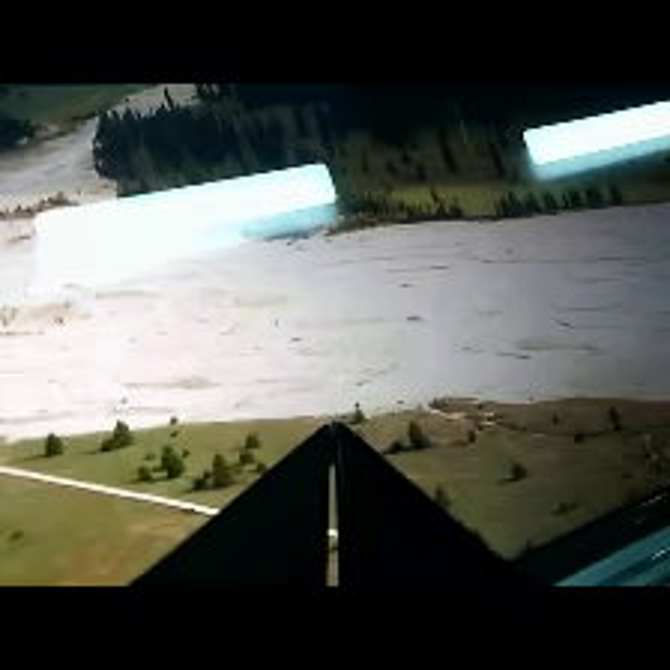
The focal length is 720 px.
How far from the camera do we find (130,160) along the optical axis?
0.51m

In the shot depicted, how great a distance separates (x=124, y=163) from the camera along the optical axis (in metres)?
0.51

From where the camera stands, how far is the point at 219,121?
535mm

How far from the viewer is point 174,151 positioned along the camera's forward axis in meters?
0.52

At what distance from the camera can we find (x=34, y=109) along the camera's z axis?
498 millimetres

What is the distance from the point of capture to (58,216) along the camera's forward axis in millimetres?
484

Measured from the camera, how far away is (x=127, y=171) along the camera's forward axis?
19.96 inches

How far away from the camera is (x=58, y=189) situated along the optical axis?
0.49 metres
